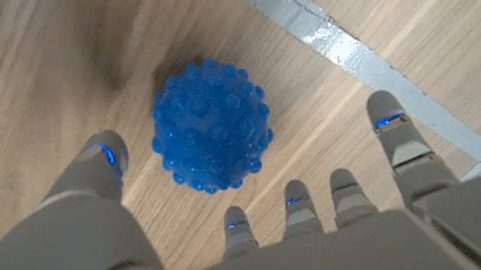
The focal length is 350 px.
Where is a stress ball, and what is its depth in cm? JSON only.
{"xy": [213, 127], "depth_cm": 15.7}
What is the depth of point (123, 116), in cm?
20.0
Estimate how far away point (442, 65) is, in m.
0.25
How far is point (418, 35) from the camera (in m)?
0.23
